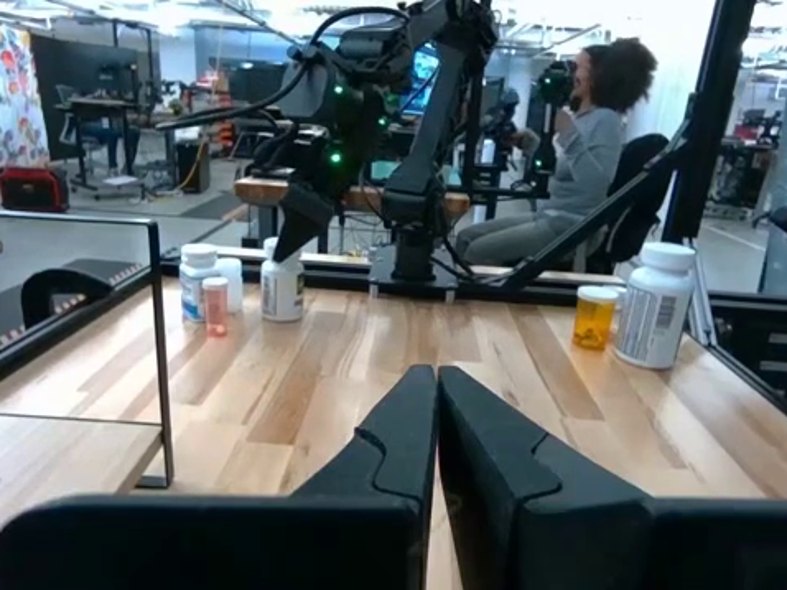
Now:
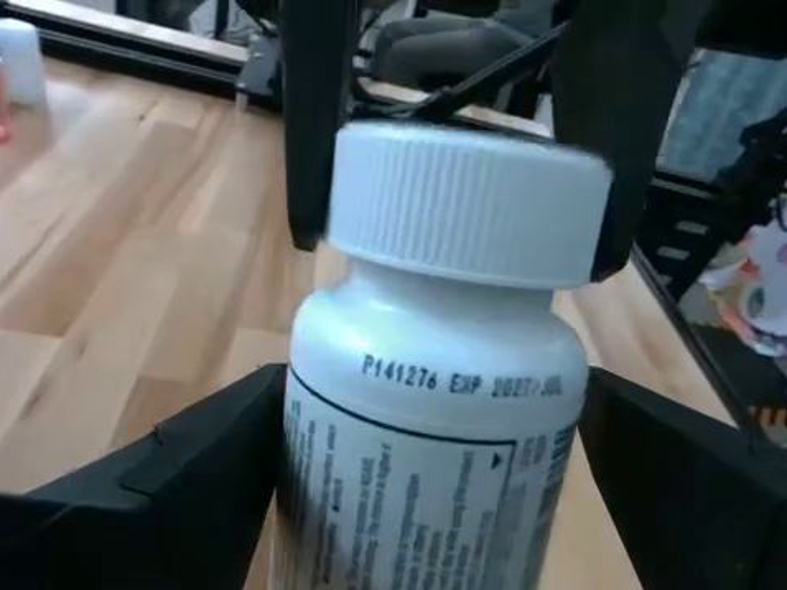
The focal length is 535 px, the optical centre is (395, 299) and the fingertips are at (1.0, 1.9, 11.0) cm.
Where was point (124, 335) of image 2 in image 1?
[332, 442]
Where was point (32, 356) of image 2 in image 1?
[277, 457]
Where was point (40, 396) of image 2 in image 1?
[287, 480]
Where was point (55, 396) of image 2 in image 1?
[297, 479]
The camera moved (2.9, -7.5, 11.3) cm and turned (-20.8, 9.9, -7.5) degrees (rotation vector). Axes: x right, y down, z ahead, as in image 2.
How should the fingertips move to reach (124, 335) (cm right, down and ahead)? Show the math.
Same point in image 1: (332, 442)
Lens distortion: small
Corrected for the turn = (332, 442) rotated by (20.8, -9.9, 7.5) degrees = (232, 230)
Parallax in x = 232 - 124 = 108 px
Pixels from centre = 232 - 395 = -163 px
Depth = (focal length * move right - pixels from centre * move ahead) / parallax = (535 * 2.9 - (-163) * 11.3) / 108 = (1551.5 - (-1841.9)) / 108 = 3393.4 / 108 = 31.4 cm
Right of the camera = (x - centre x) * depth / focal length = (124 - 395) * 31.4 / 535 = -15.9 cm
Down from the camera = (y - centre y) * depth / focal length = (335 - 299) * 31.4 / 535 = 2.1 cm
From the fingertips = (right, down, depth) - fingertips = (-15.9, 2.1, 31.4) - (1.0, 1.9, 11.0) = (-16.9, 0.2, 20.4) cm
Would the fingertips close on that exact spot? no
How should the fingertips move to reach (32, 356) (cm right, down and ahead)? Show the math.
Same point in image 1: (277, 457)
Lens distortion: small
Corrected for the turn = (277, 457) rotated by (20.8, -9.9, 7.5) degrees = (173, 238)
Parallax in x = 173 - 32 = 141 px
Pixels from centre = 173 - 395 = -222 px
Depth = (focal length * move right - pixels from centre * move ahead) / parallax = (535 * 2.9 - (-222) * 11.3) / 141 = (1551.5 - (-2508.6)) / 141 = 4060.1 / 141 = 28.8 cm
Right of the camera ≈ -19.8 cm
Down from the camera ≈ 3.1 cm
From the fingertips = (right, down, depth) - fingertips = (-19.8, 3.1, 28.8) - (1.0, 1.9, 11.0) = (-20.8, 1.2, 17.8) cm
Would the fingertips close on that exact spot? no
